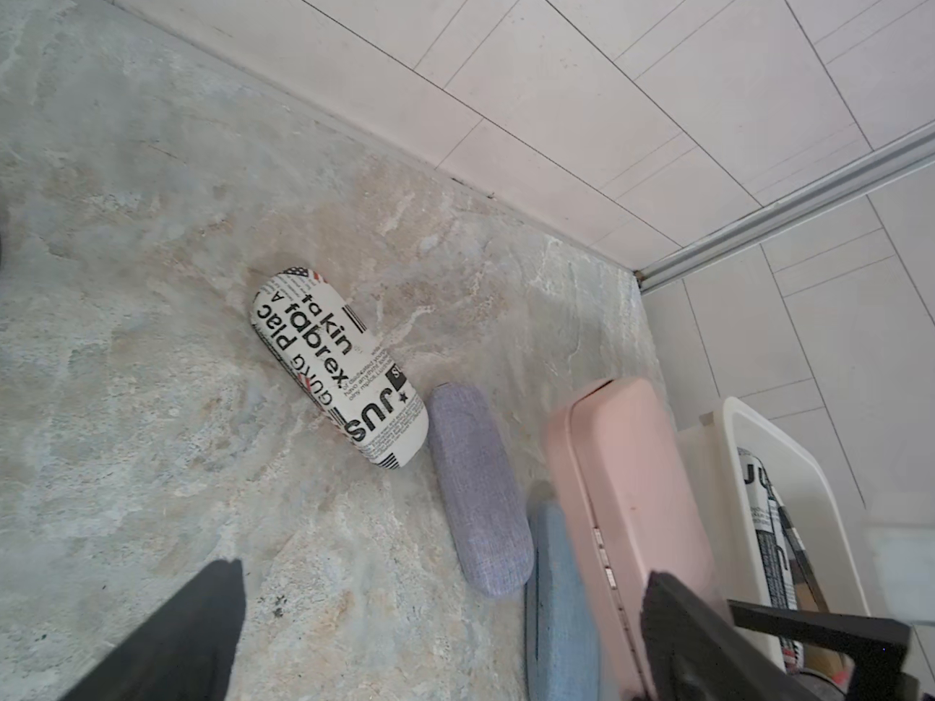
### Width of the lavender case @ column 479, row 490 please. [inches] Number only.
2.4

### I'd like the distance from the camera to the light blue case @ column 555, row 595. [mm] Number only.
395

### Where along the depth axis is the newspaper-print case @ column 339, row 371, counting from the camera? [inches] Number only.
13.2

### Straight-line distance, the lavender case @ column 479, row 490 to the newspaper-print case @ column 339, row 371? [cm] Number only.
14.1

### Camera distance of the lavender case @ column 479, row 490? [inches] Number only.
14.8

